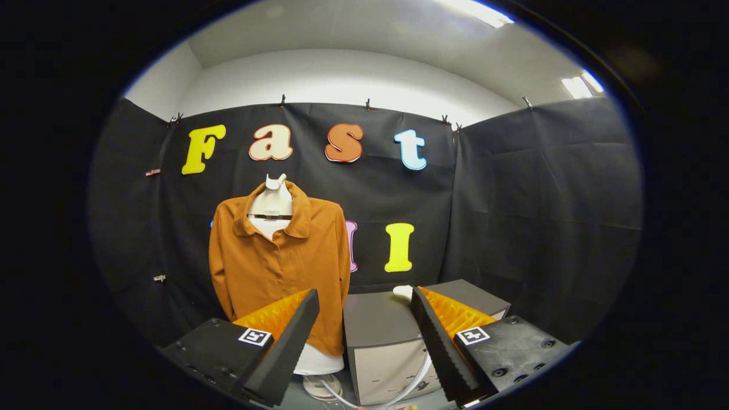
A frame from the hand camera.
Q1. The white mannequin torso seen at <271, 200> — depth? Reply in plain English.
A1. The white mannequin torso seen at <271, 200> sits about 51.0 cm away.

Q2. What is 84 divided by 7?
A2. 84 divided by 7 is 12.

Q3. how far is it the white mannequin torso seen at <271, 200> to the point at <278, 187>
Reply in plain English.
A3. Around 4.7 cm, point to point.

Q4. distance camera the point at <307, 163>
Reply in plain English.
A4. About 91.1 cm from the camera.

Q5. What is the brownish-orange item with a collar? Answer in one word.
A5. Shirt

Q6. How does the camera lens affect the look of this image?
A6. It gives a wide, fisheye-like view with curved lines and black around the edges.

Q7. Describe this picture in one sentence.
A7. A gripper's two jaws point toward a collared garment on a mannequin torso and a grey-topped box, with colourful letters on black cloth behind them.

